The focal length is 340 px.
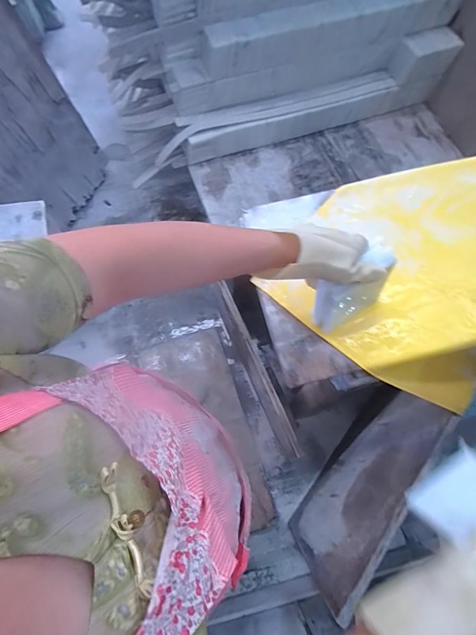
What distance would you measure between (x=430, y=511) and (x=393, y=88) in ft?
4.874

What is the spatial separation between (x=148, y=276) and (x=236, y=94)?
1202 millimetres

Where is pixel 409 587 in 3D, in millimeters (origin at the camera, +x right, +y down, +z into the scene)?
(149, 235, 289)

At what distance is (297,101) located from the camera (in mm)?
1278

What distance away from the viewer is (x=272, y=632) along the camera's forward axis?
0.680 meters

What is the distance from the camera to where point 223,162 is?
1.293 meters

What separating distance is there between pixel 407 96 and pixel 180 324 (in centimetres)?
127.3

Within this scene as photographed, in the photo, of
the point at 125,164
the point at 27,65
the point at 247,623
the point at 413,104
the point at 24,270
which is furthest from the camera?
the point at 125,164

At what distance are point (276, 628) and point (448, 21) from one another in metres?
1.916

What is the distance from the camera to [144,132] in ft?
4.316

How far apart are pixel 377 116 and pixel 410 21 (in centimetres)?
28.8

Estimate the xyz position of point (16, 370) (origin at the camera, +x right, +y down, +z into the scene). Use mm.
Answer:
(-133, 32, 203)

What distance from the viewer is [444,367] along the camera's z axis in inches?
23.62

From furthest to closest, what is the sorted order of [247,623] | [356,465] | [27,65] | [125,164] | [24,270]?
[125,164] → [27,65] → [356,465] → [247,623] → [24,270]

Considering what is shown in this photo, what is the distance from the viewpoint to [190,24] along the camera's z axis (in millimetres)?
1101

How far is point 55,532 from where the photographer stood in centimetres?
16.6

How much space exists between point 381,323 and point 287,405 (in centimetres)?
76.4

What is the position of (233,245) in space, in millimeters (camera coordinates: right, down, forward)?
(-4, -68, 327)

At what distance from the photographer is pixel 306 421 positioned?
1.298m

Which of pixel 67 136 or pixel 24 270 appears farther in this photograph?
pixel 67 136

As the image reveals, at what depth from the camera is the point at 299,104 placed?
127.8cm

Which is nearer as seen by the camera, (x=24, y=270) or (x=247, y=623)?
(x=24, y=270)
